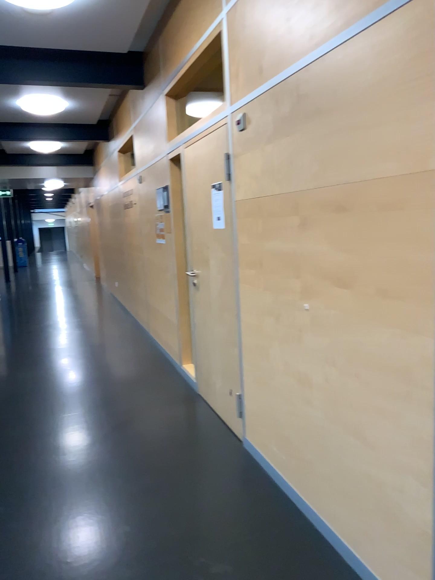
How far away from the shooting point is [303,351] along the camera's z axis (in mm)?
2211

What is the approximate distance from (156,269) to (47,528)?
297cm

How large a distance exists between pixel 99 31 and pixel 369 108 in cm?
314

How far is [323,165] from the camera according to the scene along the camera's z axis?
1.91 meters

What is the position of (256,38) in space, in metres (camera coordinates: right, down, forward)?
(0.20, -1.23, 2.41)

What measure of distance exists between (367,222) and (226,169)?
1397 millimetres

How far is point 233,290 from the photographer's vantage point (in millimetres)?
3004

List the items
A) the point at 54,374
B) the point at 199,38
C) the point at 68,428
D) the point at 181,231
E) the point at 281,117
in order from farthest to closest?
the point at 54,374 → the point at 181,231 → the point at 68,428 → the point at 199,38 → the point at 281,117

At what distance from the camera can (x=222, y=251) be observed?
10.3 ft

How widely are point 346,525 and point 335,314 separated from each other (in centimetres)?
89

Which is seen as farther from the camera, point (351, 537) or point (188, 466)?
point (188, 466)

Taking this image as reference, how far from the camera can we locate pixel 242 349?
2949mm

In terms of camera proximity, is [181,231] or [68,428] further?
[181,231]

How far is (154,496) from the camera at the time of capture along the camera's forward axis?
8.38 ft

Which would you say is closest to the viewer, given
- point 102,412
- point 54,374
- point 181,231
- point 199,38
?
point 199,38

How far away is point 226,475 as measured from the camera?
272 cm

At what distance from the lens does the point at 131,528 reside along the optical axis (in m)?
2.30

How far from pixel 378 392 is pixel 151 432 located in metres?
2.03

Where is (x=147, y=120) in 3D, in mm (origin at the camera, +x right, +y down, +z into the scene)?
(-681, -1607, 4730)

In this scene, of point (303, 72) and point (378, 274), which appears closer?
point (378, 274)

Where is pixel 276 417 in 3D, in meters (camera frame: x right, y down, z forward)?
(0.32, 0.71, 2.57)

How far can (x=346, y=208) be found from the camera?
5.88ft

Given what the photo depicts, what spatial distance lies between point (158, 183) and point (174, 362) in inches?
69.8
